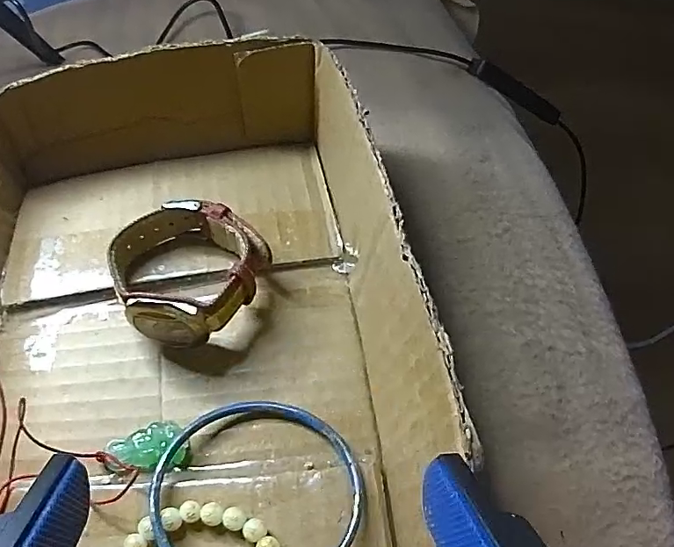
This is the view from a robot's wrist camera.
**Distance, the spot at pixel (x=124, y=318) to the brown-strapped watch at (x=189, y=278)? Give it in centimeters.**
Approximately 3 cm

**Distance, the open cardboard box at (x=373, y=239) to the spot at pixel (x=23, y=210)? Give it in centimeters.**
Approximately 18 cm

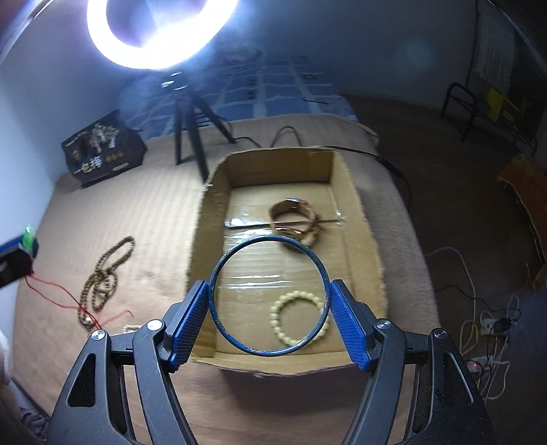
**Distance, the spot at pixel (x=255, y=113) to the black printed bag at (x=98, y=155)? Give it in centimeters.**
Approximately 43 cm

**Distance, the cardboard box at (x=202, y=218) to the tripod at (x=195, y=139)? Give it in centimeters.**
Approximately 16 cm

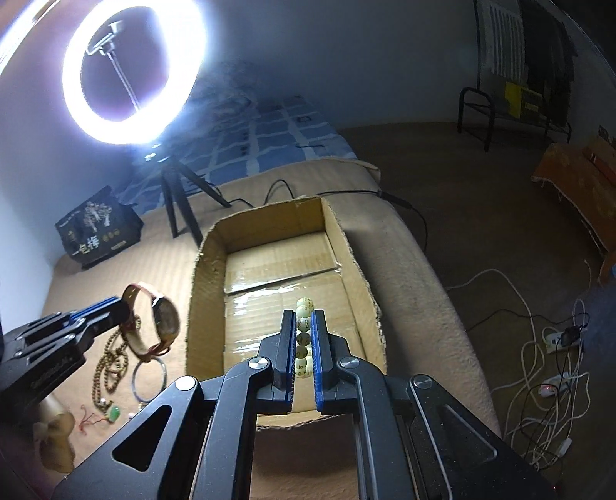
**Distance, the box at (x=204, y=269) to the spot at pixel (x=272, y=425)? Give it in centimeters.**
Approximately 20 cm

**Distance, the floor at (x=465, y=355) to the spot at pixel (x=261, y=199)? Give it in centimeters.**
Approximately 43 cm

